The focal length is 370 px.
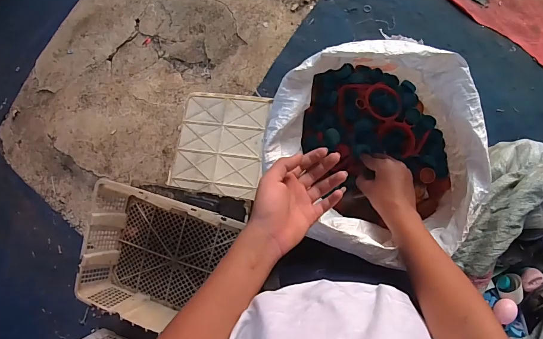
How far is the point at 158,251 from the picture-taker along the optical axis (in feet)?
3.462

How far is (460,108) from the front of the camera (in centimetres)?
50.0

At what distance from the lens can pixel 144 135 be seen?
5.195 ft

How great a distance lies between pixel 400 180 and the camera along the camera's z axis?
549 mm

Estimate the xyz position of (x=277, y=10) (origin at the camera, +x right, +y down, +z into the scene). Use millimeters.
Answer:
(10, -743, 1581)

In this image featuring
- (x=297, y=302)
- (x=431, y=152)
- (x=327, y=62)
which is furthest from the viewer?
(x=431, y=152)

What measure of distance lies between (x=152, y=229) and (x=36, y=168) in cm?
111.0

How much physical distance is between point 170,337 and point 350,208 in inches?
16.16

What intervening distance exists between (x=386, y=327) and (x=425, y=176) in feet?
1.412

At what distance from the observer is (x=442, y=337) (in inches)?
14.78

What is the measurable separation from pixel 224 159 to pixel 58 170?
104.2cm

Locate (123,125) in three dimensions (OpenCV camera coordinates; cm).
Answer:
(-69.3, -22.2, 161.0)

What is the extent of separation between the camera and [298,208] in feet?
1.598

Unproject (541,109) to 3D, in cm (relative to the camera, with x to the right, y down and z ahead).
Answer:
(126.3, -34.4, 138.0)

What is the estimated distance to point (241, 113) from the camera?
1.222 metres

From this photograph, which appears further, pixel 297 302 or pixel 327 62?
pixel 327 62

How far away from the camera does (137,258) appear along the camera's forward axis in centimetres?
106.7

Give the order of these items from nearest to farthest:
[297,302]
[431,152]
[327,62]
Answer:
1. [297,302]
2. [327,62]
3. [431,152]

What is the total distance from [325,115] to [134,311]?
0.722 metres

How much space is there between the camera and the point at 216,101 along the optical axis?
122.5 centimetres

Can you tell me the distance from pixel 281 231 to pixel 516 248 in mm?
612
